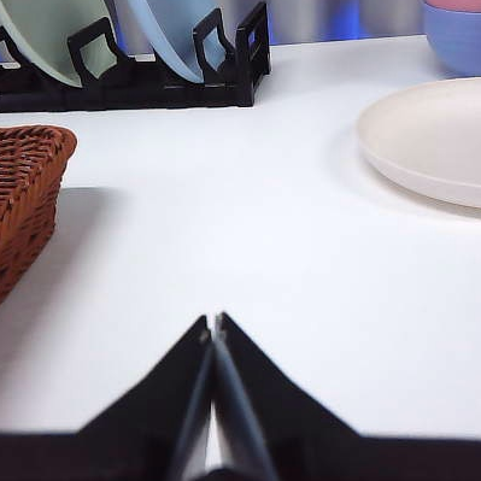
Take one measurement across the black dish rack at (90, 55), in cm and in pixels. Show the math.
Real span ≈ 9.5 cm
Endpoints: (88, 25), (95, 110)
Span in pixels = √((95 − 88)² + (110 − 25)²) = 85 px
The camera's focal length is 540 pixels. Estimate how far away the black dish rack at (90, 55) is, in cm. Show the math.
Depth = focal length × real span ÷ span in pixels = 540 × 9.5 ÷ 85 = 60.4 cm
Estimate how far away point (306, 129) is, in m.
0.50
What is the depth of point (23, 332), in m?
0.30
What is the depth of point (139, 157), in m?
0.49
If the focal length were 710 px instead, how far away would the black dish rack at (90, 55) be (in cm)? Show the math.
Depth = focal length × real span ÷ span in pixels = 710 × 9.5 ÷ 85 = 79.4 cm
